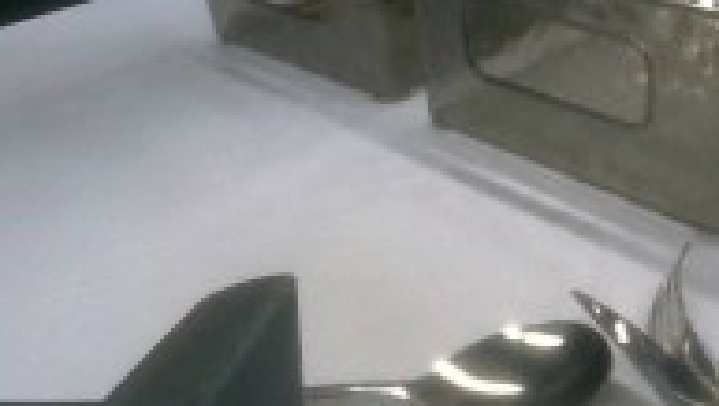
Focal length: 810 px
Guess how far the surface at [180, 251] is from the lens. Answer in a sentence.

Its depth is about 0.301 m.

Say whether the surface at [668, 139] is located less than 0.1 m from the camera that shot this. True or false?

false

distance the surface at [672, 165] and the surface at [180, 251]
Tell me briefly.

Close to 0.173 m.

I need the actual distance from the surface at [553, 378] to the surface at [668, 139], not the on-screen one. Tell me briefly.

Looks like 0.096 m.

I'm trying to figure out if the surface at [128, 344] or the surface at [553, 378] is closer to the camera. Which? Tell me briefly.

The surface at [553, 378], I think.

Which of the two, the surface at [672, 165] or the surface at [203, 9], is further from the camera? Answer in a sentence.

My answer is the surface at [203, 9].

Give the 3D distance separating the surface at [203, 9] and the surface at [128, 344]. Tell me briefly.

About 0.306 m apart.

